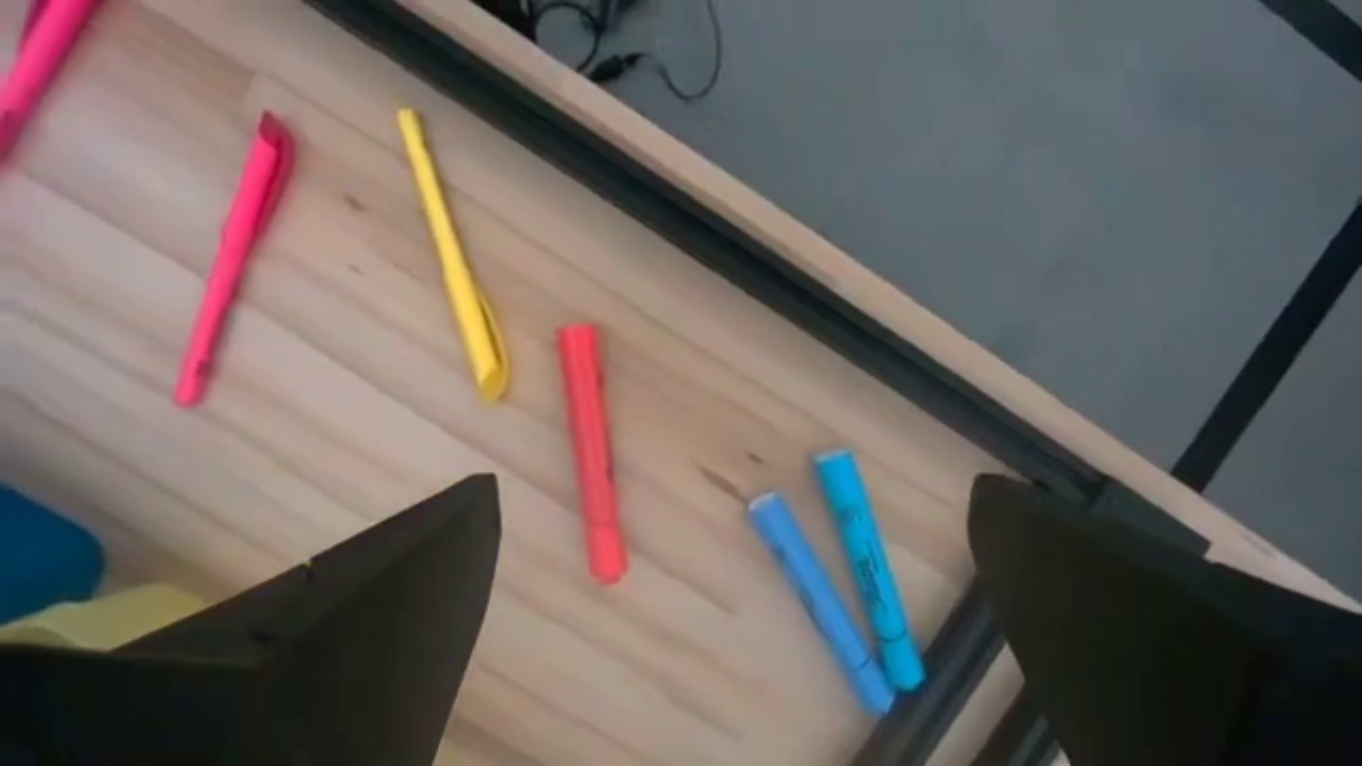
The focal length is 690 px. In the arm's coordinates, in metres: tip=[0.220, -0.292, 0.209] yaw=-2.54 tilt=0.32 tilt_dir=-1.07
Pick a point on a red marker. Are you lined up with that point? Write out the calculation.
Red marker: pixel (579, 354)
Where the gripper would land: (682, 407)
Error right in the image ≈ -0.047 m
Error up in the image ≈ 0.026 m
Image right, in the arm's axes = (cos(yaw), sin(yaw)) = (cos(-2.54), sin(-2.54)) = (-0.824, -0.566)
Image up, in the arm's axes = (-sin(yaw), cos(yaw)) = (0.566, -0.824)
Move = error right · image right + error up · image up = -0.047 · (-0.824, -0.566) + 0.026 · (0.566, -0.824) = (0.053, 0.005) m
New position = tip + move = (0.220, -0.292) + (0.053, 0.005) = (0.273, -0.287) m
Length of the move = √(0.053² + 0.005²) = 0.053 m
Lined up (within 0.02 m)? 0.053 ≥ 0.02, so no
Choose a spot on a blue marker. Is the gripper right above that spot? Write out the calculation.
Blue marker: pixel (777, 528)
Where the gripper would land: (682, 407)
Error right in the image ≈ 0.044 m
Error up in the image ≈ -0.056 m
Image right, in the arm's axes = (cos(yaw), sin(yaw)) = (cos(-2.54), sin(-2.54)) = (-0.824, -0.566)
Image up, in the arm's axes = (-sin(yaw), cos(yaw)) = (0.566, -0.824)
Move = error right · image right + error up · image up = 0.044 · (-0.824, -0.566) + (-0.056) · (0.566, -0.824) = (-0.068, 0.021) m
New position = tip + move = (0.220, -0.292) + (-0.068, 0.021) = (0.152, -0.271) m
Length of the move = √((-0.068)² + 0.021²) = 0.071 m
Lined up (within 0.02 m)? 0.071 ≥ 0.02, so no
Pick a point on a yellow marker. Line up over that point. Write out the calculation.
Yellow marker: pixel (471, 307)
Where the gripper would land: (682, 407)
Error right in the image ≈ -0.097 m
Error up in the image ≈ 0.047 m
Image right, in the arm's axes = (cos(yaw), sin(yaw)) = (cos(-2.54), sin(-2.54)) = (-0.824, -0.566)
Image up, in the arm's axes = (-sin(yaw), cos(yaw)) = (0.566, -0.824)
Move = error right · image right + error up · image up = -0.097 · (-0.824, -0.566) + 0.047 · (0.566, -0.824) = (0.107, 0.016) m
New position = tip + move = (0.220, -0.292) + (0.107, 0.016) = (0.327, -0.276) m
Length of the move = √(0.107² + 0.016²) = 0.108 m
Lined up before the move (within 0.02 m)? 0.108 ≥ 0.02, so no
